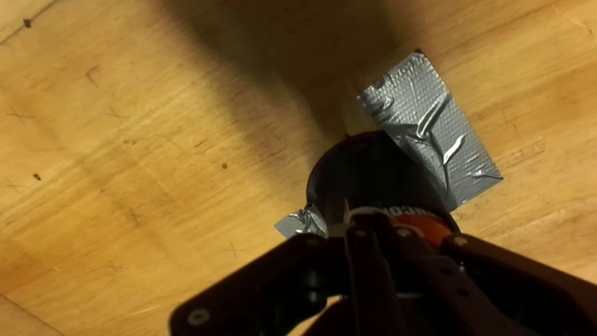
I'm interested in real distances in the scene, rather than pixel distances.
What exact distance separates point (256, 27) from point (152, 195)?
15.3 cm

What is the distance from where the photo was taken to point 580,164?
0.254m

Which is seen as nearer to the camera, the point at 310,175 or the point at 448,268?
the point at 448,268

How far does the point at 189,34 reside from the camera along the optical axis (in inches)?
8.11

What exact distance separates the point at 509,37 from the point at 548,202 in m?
0.145

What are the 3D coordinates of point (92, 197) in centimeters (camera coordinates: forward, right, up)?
(27.2, -16.4, -2.2)

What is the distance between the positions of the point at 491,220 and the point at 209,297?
0.265 meters

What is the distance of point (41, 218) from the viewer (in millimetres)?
283

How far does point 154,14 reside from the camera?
0.657ft

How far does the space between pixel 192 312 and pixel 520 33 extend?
231mm

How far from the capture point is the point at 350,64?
0.707ft

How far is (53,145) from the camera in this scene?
0.809ft

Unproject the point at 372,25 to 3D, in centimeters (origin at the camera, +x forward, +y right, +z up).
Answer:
(20.3, 4.3, 8.6)

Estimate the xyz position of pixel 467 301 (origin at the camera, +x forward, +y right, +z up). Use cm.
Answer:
(8.1, 4.0, -3.1)

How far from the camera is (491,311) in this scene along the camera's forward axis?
0.255 ft

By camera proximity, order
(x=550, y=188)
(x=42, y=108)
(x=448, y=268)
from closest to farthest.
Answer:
(x=448, y=268) → (x=42, y=108) → (x=550, y=188)

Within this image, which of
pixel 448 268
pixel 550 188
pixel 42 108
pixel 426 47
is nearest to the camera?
pixel 448 268

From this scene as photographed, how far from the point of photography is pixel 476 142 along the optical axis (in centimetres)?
24.3

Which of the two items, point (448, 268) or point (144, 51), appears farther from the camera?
point (144, 51)

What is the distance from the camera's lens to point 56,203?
27.4 cm

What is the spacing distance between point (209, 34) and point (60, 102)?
0.376 ft

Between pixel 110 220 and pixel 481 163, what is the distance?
29.6cm

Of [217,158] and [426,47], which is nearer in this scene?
[426,47]
